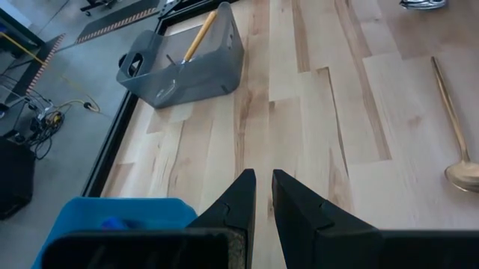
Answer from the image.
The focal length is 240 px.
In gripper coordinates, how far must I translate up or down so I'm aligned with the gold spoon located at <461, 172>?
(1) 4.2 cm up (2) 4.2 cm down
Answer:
2
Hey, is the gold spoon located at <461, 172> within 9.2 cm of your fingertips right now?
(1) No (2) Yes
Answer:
1
